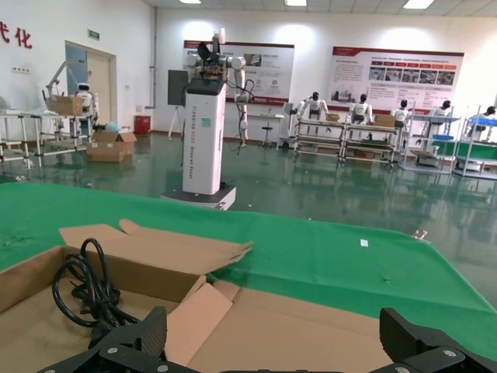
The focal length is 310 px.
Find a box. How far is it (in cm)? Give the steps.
Location: (66, 105)
Opposite edges: (67, 115), (68, 97)
Apparent span = √((68 - 67)² + (115 - 97)²) = 18 px
True span ≈ 28.4 cm
Depth = focal length · true span / apparent span = 310 · 28.4 / 18 = 489.1 cm
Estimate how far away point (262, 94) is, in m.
6.601
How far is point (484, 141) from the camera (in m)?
4.999
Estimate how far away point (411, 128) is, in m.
5.743
